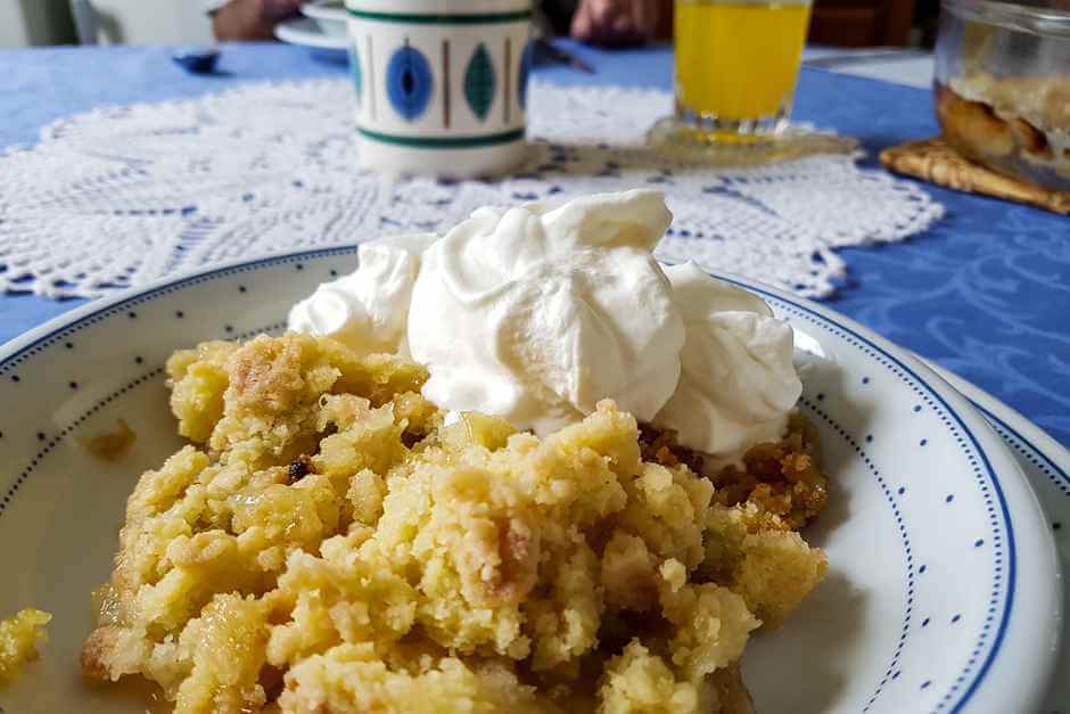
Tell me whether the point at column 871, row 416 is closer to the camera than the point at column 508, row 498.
No

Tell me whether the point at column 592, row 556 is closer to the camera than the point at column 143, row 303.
Yes

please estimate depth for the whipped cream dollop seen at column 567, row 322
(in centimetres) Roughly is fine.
23

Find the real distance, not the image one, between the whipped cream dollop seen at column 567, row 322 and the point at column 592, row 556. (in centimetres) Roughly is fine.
4

